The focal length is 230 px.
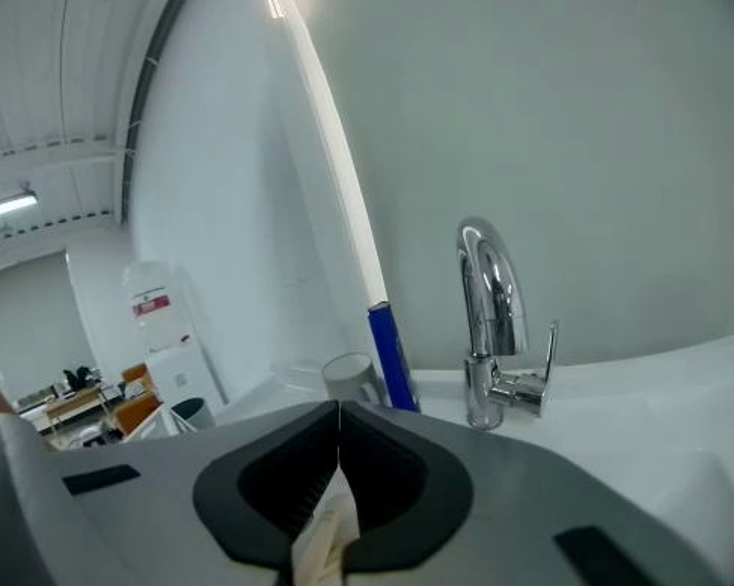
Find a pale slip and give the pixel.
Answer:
(321, 544)

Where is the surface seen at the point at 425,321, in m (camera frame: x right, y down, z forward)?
(0.129, 0.063, 0.493)

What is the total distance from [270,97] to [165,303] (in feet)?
3.272

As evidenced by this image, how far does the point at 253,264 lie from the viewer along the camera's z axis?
1.733ft

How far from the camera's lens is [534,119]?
0.915 feet

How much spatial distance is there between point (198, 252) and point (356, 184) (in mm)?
633

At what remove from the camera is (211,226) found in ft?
1.962

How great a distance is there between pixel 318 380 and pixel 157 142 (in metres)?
1.369

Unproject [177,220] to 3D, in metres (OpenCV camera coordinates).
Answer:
(-0.789, -0.301, 0.742)

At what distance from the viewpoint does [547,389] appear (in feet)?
0.680

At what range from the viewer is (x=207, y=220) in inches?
23.83

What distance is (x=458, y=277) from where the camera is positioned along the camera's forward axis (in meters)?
0.431

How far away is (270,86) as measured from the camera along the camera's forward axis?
349mm

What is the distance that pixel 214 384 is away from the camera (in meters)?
0.964

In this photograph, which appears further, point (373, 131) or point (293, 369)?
point (293, 369)

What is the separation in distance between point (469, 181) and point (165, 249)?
134.3 centimetres

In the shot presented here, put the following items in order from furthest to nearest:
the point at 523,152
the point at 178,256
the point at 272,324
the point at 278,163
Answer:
the point at 178,256, the point at 272,324, the point at 278,163, the point at 523,152

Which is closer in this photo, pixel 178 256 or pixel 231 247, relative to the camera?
pixel 231 247
